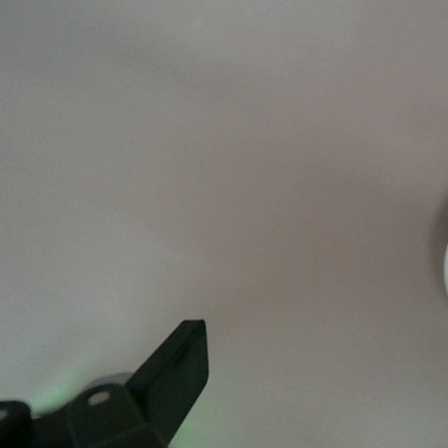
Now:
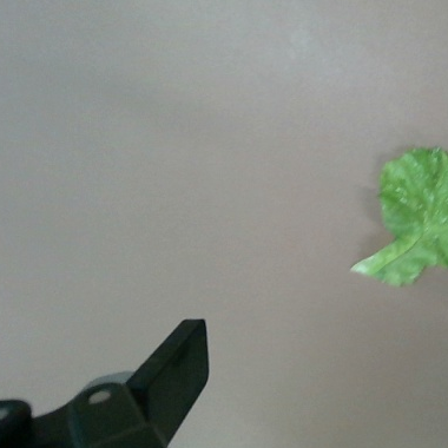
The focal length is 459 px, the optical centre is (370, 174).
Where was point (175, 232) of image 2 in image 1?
[11, 42]
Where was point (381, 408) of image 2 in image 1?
[252, 229]
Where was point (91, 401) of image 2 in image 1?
on the gripper
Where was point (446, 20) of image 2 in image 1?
out of view
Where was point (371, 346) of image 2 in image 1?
[237, 165]
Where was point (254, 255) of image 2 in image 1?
[103, 67]
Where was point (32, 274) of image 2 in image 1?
out of view
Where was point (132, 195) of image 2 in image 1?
out of view
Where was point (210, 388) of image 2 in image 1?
[76, 214]
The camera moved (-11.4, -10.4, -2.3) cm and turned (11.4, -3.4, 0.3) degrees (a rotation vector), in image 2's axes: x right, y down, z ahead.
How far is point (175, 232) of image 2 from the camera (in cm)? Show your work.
In image 1: (11, 42)
Lens distortion: too large to triangulate
Depth by eye ≈ 52.2 cm
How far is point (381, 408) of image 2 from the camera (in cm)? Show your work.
In image 1: (252, 229)
Lens distortion: small
Corrected for the turn = (252, 229) rotated by (-11.4, 3.4, -0.3) degrees = (277, 324)
Shift in x = 277 − 381 = -104 px
Pixels from centre = 277 − 370 = -93 px
Depth = (focal length × move right − pixels from centre × move ahead) / shift = (459 × (-11.4) − (-93) × (-2.3)) / (-104) = (-5232.6 − 213.9) / (-104) = -5446.5 / (-104) = 52.4 cm
